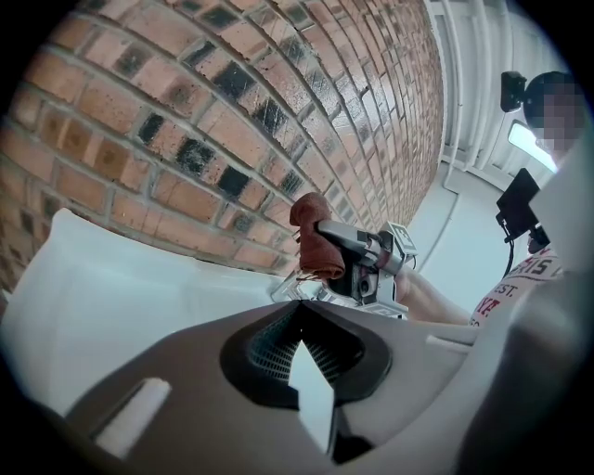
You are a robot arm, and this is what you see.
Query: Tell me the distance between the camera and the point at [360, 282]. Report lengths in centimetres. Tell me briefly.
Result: It's 19.6 cm away.
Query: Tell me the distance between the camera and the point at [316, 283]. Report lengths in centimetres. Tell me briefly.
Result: It's 57.5 cm away.
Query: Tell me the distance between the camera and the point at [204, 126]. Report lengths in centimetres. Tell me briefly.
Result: It's 14.4 cm away.
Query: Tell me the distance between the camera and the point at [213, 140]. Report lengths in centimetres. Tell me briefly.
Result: It's 16.2 cm away.
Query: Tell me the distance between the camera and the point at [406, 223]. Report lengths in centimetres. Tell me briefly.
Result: It's 120.8 cm away.
